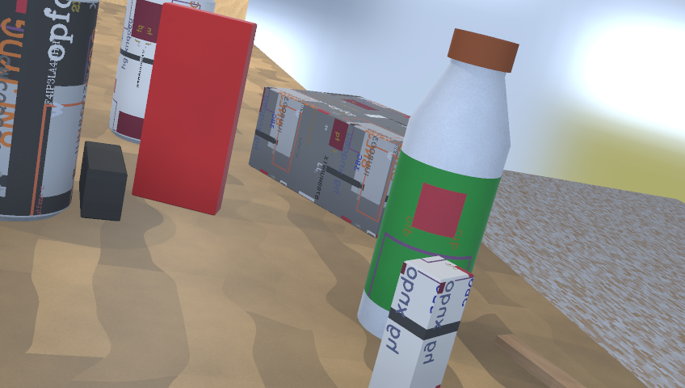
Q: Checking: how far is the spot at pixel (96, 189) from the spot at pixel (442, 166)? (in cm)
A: 19.7
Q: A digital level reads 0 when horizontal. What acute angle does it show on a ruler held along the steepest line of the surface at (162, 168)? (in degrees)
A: 90
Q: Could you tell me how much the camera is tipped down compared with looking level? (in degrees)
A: 16
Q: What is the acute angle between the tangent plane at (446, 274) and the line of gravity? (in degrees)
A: 89
